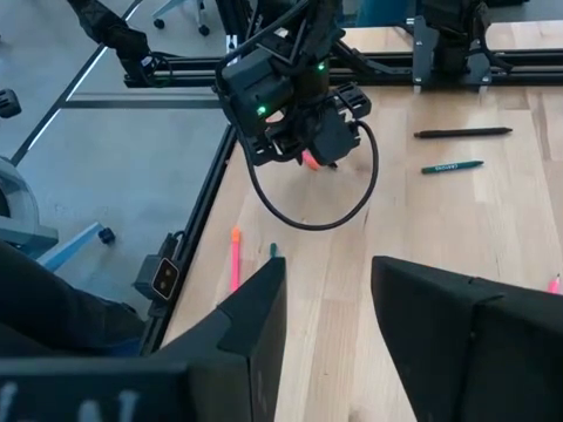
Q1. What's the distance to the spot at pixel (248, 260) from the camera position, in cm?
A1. About 52.9 cm

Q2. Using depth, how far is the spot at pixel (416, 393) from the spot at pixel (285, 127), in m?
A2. About 0.428 m

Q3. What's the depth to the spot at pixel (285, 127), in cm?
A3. About 48.0 cm

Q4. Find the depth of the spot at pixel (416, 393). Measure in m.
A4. About 0.079 m

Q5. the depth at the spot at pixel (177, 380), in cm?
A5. About 3.4 cm

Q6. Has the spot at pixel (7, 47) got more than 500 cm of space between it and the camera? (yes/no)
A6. No

